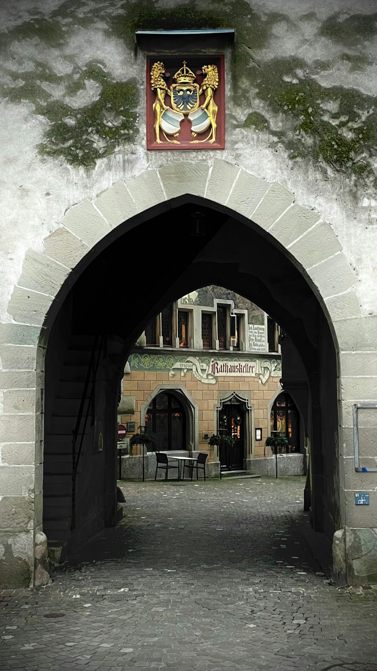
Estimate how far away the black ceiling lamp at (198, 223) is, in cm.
905.5
